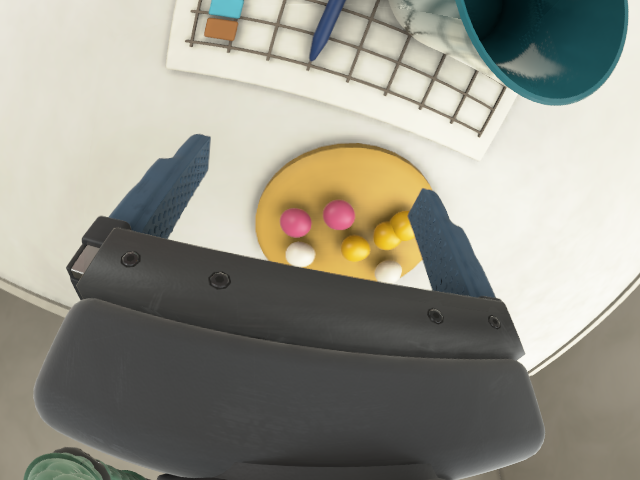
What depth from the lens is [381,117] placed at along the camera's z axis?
0.664 ft

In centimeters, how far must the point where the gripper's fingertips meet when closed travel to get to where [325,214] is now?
8.1

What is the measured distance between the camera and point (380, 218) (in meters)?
0.25

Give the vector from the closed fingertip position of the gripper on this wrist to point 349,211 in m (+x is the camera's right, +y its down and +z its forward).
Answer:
(0.024, 0.011, 0.077)

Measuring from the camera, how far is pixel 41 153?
21.2 cm

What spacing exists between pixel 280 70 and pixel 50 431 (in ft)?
7.85

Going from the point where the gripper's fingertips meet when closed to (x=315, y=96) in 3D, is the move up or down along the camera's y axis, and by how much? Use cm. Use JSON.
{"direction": "up", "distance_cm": 6.8}

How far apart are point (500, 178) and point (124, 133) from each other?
0.34m

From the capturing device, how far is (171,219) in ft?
0.34

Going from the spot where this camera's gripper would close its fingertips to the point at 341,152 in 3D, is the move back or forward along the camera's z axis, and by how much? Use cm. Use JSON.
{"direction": "forward", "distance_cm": 6.7}

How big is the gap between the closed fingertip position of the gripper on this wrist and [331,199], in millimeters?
91

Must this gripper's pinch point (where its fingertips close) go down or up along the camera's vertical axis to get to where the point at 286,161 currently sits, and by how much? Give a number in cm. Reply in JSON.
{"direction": "up", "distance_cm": 3.1}

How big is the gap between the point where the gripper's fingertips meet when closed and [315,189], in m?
0.09

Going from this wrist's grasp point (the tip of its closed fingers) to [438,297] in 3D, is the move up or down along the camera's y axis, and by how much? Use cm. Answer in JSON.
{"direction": "down", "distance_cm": 4.7}

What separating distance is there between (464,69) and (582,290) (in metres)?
0.43

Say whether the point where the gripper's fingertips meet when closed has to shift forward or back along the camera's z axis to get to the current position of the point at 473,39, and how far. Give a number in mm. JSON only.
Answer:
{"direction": "back", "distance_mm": 77}

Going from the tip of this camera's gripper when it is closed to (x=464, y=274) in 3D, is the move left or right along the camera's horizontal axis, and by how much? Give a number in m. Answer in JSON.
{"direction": "right", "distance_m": 0.057}

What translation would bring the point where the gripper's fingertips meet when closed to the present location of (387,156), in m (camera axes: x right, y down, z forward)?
(0.053, -0.031, 0.069)

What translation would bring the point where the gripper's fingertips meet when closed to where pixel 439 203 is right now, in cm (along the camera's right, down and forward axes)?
(6.2, 1.4, -0.7)

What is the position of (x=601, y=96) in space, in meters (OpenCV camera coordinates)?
(0.261, -0.133, 0.168)
